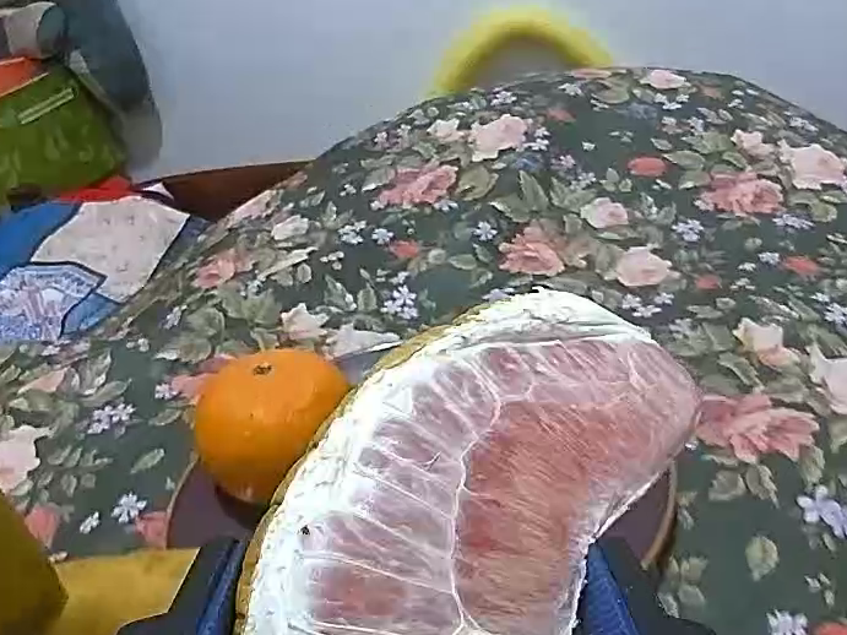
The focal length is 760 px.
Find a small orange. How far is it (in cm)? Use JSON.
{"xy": [264, 407], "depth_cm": 27.9}
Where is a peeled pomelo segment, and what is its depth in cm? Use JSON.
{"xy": [414, 563], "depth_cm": 10.4}
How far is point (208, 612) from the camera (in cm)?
9.8
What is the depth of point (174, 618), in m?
0.093
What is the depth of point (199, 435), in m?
0.291
